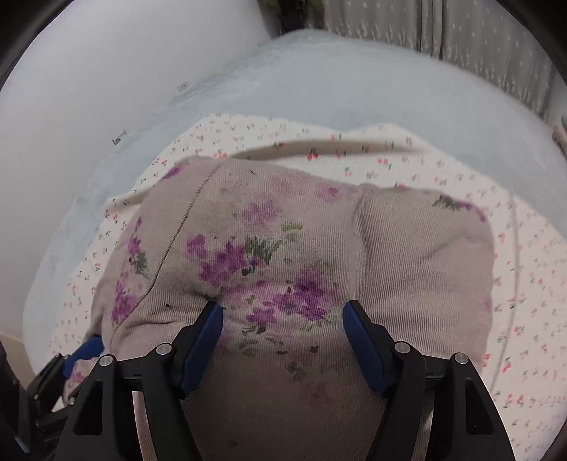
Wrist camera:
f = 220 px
- At what distance from the camera does the floral garment located at (284, 248) appear in centimeters? Answer in JSON.
- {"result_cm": 12.3}
- Estimate the distance between the camera and point (245, 95). I need it in centimeters. Answer in JSON.
- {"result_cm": 44.0}
- Can you tell how far point (271, 402) is from the camera in centimeters? Answer in JSON.
- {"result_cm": 8.6}
- What's the camera depth reading for point (417, 415) in centimeters? Answer in JSON.
- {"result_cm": 4.0}
- Estimate the real-world distance between point (417, 415) and the floral garment located at (284, 248). I need it in centimeters. Answer in JSON.
- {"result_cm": 10.3}
- Which one is closer to the lens, point (175, 343) or point (256, 217), in this image? Answer in JSON.
- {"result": "point (175, 343)"}
- Find the distance between point (254, 427) and point (271, 402). I need it in centimeters. Answer in JSON.
- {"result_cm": 1.6}
- Please report the distance between the lens and point (351, 339). I need it in centimeters. Answer in JSON.
- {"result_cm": 9.5}
